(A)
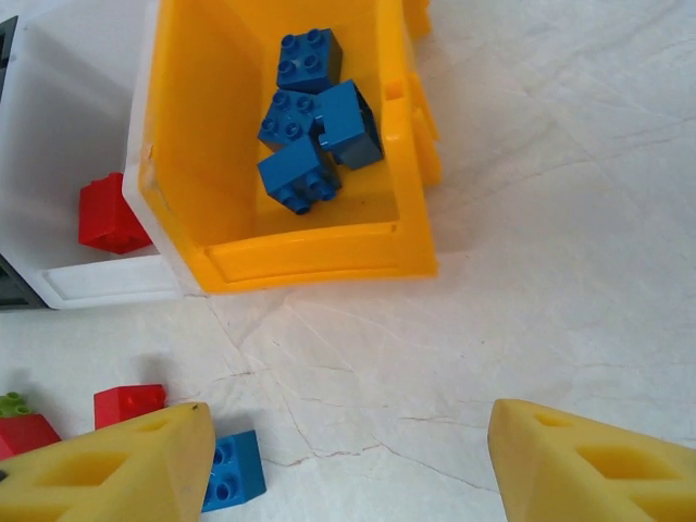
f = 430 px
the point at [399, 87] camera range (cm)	14.8
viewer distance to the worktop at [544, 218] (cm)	19.3
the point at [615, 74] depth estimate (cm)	19.4
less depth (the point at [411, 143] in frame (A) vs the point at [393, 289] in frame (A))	point at [411, 143] in frame (A)
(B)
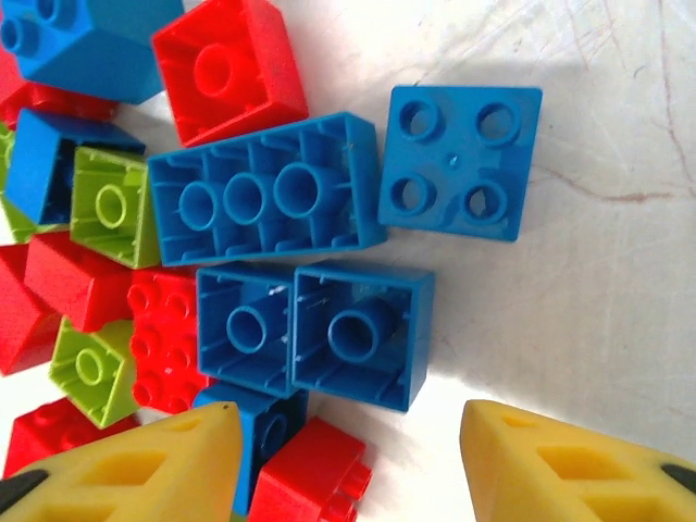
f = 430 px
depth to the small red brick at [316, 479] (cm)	11.4
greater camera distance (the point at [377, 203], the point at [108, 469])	point at [377, 203]
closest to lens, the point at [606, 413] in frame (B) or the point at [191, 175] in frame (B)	point at [606, 413] in frame (B)
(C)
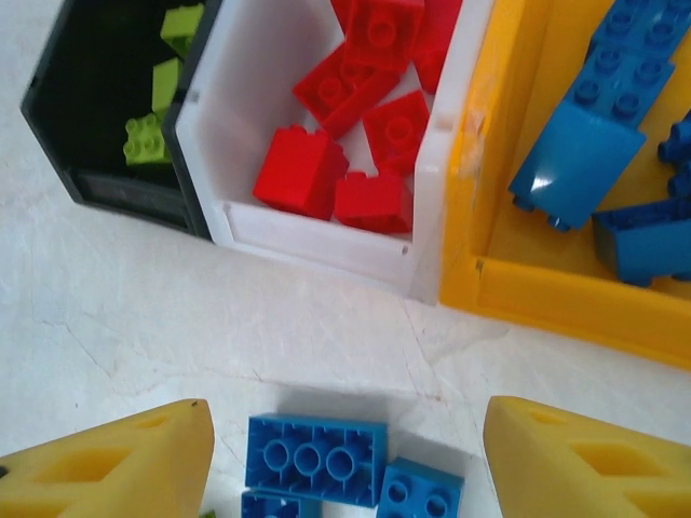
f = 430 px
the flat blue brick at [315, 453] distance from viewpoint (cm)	19.6
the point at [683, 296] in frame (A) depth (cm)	16.6
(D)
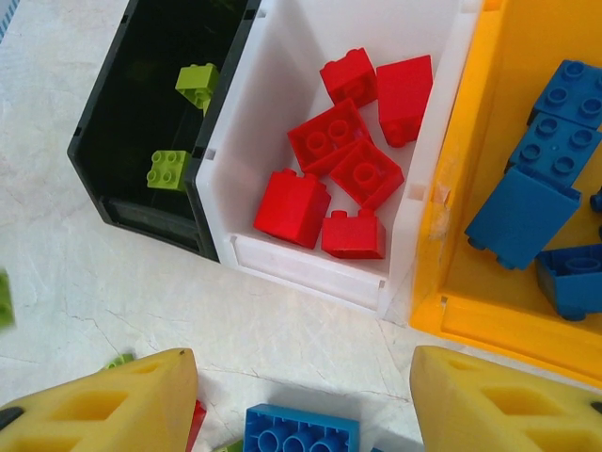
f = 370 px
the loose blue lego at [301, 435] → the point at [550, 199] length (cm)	17.3
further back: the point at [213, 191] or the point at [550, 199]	point at [213, 191]
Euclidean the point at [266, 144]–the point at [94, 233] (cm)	20.8
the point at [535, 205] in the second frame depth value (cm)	10.4
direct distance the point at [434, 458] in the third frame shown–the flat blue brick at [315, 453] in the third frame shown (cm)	5.4
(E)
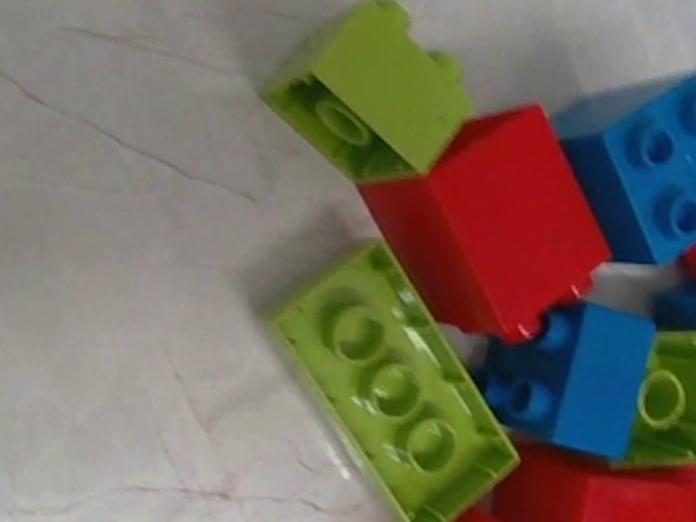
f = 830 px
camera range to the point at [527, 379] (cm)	18.9
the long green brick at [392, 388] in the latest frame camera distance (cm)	19.2
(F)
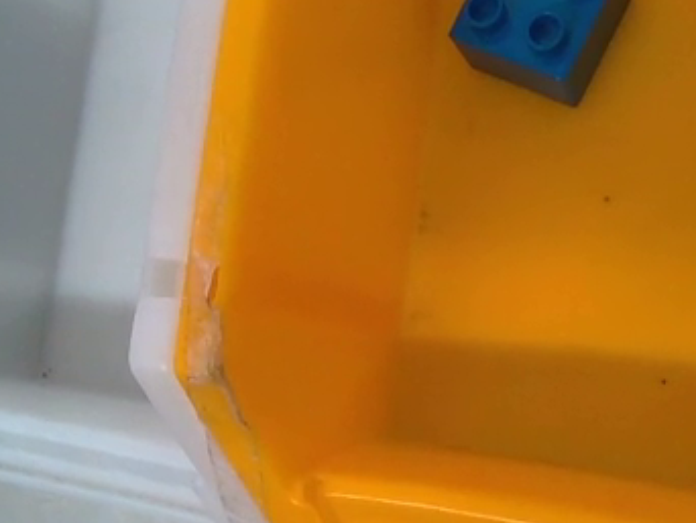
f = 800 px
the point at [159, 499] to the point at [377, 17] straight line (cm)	12.6
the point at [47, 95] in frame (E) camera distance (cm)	16.7
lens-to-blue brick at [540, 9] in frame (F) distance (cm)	18.5
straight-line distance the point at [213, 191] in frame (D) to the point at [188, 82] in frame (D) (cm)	13.3
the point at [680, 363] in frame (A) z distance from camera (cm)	16.2
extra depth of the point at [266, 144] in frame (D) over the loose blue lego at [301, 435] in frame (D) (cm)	3.1
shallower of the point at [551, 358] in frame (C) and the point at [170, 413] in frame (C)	point at [170, 413] in frame (C)
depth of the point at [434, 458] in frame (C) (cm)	19.2
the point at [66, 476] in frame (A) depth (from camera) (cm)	6.8
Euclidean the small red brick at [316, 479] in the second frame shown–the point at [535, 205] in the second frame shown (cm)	9.1
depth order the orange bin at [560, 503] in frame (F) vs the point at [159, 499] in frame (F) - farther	point at [159, 499] in frame (F)
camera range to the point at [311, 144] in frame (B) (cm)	10.8
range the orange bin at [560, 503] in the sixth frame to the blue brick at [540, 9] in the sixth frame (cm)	11.1
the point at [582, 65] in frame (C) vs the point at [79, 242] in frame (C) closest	point at [582, 65] in frame (C)
